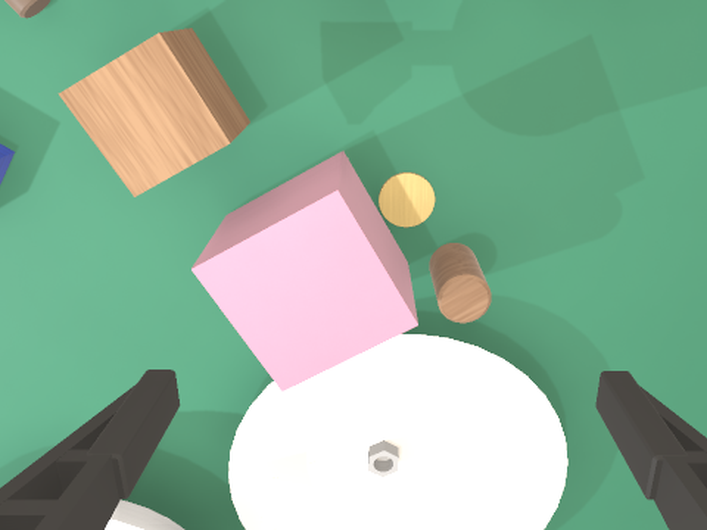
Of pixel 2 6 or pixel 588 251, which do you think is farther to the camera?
pixel 588 251

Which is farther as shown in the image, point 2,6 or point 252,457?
point 252,457

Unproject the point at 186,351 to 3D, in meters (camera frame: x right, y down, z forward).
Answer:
(-0.084, 0.044, 0.312)

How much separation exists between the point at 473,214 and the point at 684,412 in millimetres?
171

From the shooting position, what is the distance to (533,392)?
0.296 m

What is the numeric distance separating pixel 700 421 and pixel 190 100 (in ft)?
1.016

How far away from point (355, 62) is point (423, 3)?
0.036 metres

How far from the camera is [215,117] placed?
0.225 metres

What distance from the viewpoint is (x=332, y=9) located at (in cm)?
24.7

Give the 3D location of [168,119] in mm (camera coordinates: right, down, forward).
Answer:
(-67, -52, 223)

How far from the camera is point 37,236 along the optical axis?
0.948 feet

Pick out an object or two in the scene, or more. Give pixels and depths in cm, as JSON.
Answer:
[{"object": "coin", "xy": [407, 199], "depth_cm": 27.6}, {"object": "cube", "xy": [310, 274], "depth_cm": 22.6}, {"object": "nut", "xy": [383, 465], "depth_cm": 33.0}, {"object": "plate", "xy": [438, 427], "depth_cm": 32.5}, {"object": "cylinder", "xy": [458, 283], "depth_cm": 25.1}, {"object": "block", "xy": [156, 109], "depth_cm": 22.2}]

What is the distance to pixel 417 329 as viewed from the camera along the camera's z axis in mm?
305

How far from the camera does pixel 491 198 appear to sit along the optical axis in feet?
0.910

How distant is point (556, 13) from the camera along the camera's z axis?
0.806 feet

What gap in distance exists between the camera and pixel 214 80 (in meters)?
0.245

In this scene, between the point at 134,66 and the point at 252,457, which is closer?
the point at 134,66

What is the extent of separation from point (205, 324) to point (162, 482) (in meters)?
0.106
